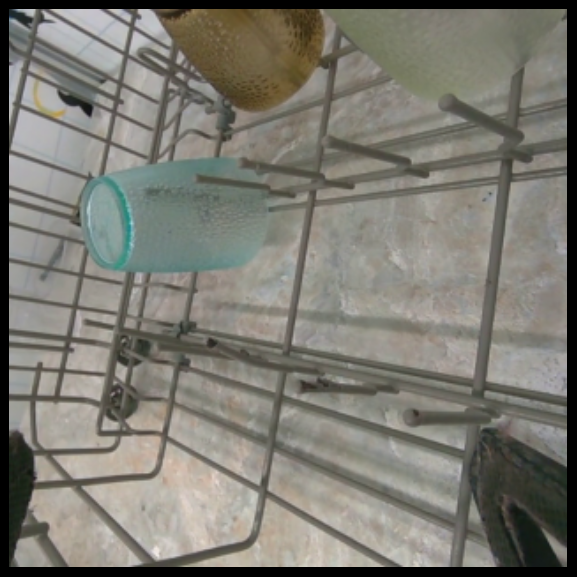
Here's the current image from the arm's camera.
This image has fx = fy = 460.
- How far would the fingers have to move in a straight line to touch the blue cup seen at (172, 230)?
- 18.0cm
